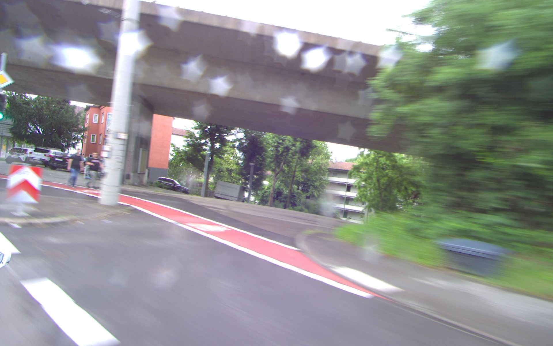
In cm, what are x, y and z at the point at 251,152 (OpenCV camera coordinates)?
(-321, -324, 3425)

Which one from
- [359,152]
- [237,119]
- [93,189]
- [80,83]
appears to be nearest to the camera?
[93,189]

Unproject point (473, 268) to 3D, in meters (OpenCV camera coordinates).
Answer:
(4.12, 1.77, 5.97)

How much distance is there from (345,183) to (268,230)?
5166 cm

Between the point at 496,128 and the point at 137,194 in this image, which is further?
the point at 137,194

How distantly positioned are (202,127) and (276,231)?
26.5 metres

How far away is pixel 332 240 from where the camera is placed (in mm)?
9400

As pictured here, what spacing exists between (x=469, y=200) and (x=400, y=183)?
31002mm

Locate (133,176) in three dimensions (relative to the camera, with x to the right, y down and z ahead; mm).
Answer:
(-11085, -333, 21794)

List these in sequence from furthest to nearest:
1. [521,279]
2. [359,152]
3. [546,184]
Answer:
[359,152]
[546,184]
[521,279]

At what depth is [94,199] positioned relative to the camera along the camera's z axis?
11123 mm

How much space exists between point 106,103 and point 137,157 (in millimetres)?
7122

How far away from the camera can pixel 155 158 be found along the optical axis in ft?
136

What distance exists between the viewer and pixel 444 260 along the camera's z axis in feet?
21.2

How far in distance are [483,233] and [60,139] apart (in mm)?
43399

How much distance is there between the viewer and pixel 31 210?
7.42 meters

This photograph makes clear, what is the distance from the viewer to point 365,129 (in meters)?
23.7

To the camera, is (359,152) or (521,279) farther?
(359,152)

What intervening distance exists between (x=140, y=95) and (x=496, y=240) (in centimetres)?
2279

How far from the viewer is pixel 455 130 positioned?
761 cm

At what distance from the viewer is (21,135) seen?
104 feet

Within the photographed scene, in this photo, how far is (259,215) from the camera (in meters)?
16.3

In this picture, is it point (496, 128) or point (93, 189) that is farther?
point (93, 189)
